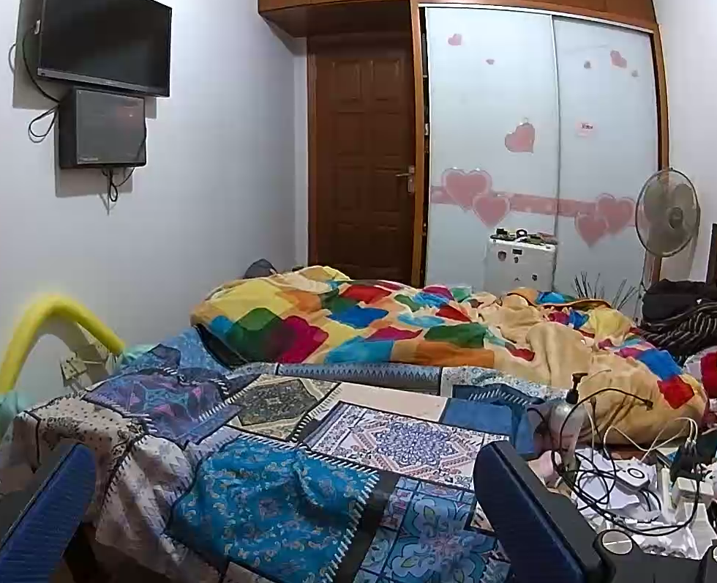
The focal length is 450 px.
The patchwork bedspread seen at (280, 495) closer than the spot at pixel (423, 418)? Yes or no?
yes
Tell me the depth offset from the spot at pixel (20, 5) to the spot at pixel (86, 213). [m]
0.48m
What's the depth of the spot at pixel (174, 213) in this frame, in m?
1.92m
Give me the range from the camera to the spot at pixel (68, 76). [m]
1.11m
